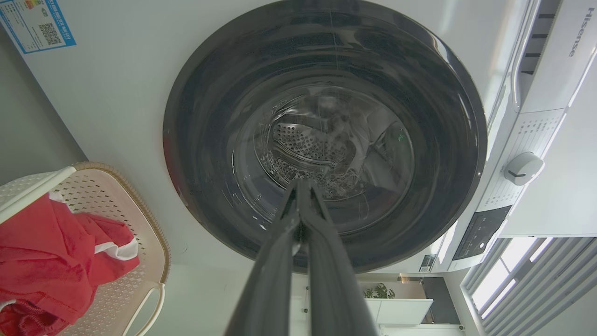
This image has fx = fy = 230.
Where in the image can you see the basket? 103,195
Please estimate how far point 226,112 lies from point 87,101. around 23.8 cm
